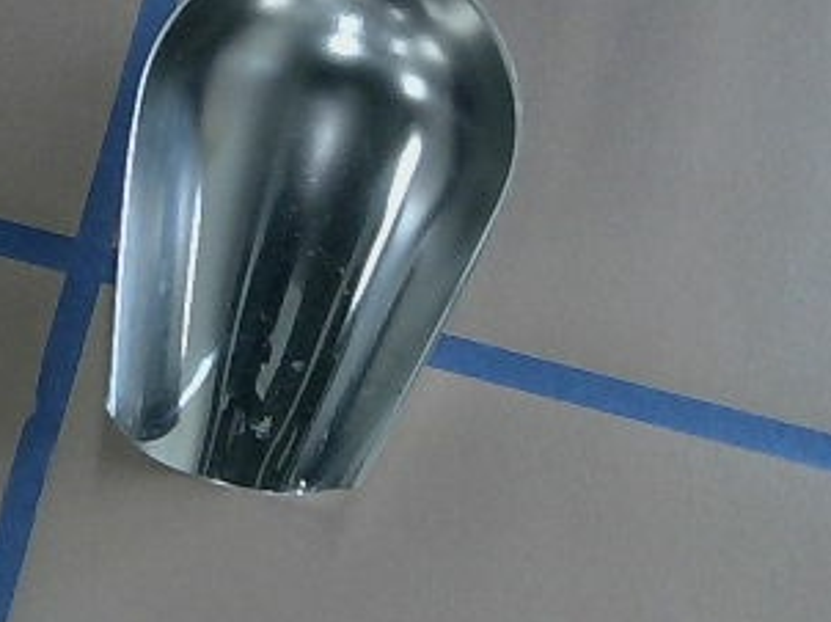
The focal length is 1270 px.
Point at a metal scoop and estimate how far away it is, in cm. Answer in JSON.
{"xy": [323, 141], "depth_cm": 33.0}
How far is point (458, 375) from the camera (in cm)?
35.3
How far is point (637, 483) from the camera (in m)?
0.35
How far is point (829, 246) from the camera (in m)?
0.36
